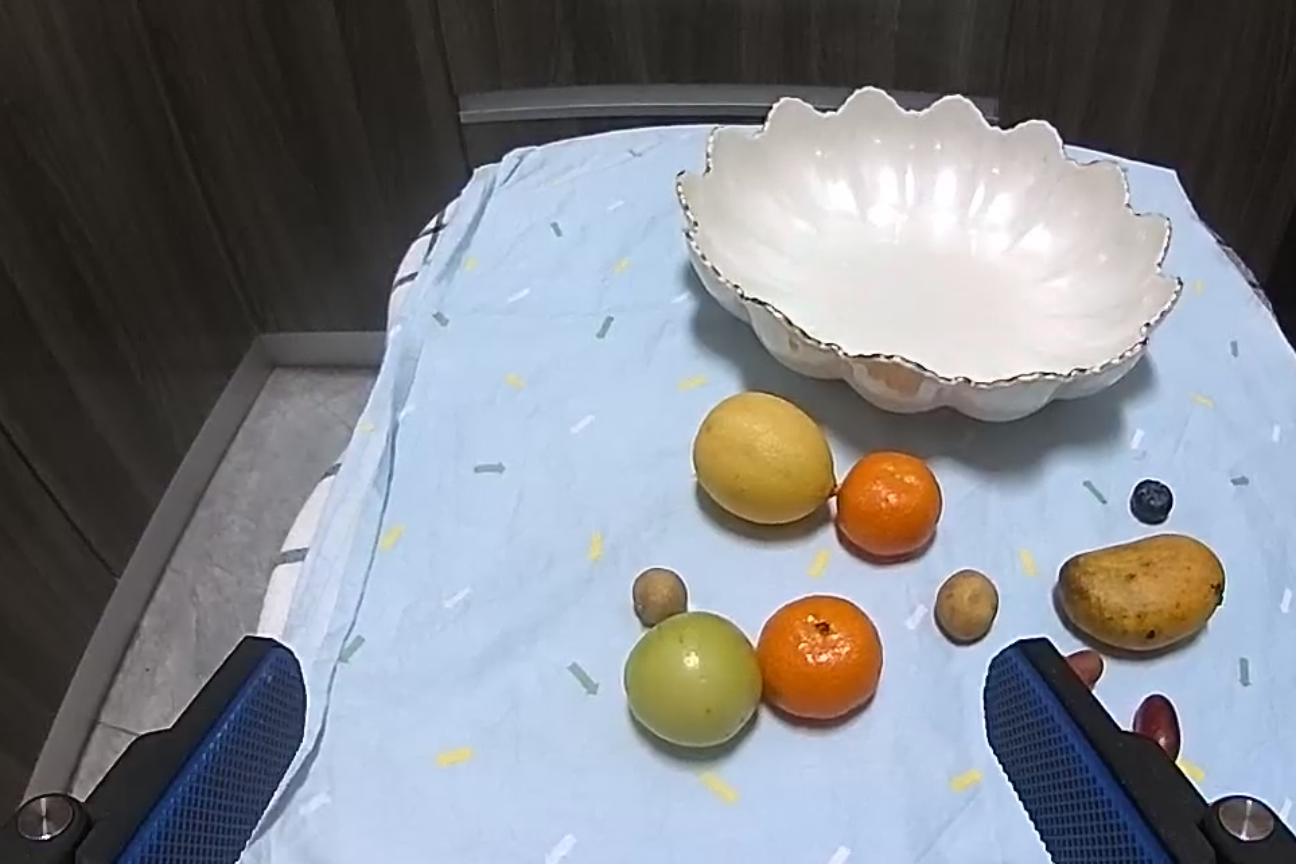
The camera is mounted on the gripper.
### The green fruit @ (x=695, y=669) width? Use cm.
4.6 centimetres

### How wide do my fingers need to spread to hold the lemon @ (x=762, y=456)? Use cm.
6.0 centimetres

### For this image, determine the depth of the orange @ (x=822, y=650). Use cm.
27.9 centimetres

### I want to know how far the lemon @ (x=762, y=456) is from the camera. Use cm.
33.4 centimetres

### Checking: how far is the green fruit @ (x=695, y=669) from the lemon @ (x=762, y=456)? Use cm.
10.0 centimetres

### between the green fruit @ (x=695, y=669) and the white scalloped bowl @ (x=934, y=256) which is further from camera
The white scalloped bowl

